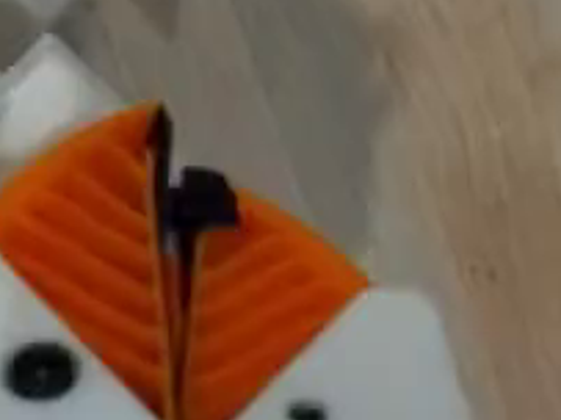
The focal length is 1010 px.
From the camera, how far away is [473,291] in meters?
0.41

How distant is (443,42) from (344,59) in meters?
0.04

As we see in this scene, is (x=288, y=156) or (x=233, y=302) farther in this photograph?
(x=288, y=156)

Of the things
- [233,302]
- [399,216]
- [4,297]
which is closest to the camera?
[4,297]

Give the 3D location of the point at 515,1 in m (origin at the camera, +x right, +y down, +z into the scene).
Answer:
(0.083, -0.075, 0.369)

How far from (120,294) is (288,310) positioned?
0.03 m

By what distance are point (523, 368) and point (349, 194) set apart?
101 mm

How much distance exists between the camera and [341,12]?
36.4 cm

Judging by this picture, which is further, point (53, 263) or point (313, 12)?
point (313, 12)

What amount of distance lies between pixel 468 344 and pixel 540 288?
3.5 centimetres

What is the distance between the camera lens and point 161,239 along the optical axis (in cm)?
16.8

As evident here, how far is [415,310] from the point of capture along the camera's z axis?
169mm

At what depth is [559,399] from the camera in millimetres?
424

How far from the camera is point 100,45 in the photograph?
36.0 cm

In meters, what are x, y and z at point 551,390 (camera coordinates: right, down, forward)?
(0.105, 0.070, 0.422)

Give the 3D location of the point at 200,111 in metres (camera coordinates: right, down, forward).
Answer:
(-0.030, -0.036, 0.372)

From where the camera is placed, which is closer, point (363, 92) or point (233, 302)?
point (233, 302)

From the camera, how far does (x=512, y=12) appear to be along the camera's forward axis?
370mm

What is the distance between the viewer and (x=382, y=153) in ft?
1.26

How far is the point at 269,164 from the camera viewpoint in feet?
1.25

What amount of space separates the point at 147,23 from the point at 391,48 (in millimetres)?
89

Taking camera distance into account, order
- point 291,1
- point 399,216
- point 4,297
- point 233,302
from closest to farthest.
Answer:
point 4,297, point 233,302, point 291,1, point 399,216

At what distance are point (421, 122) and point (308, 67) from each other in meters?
0.05
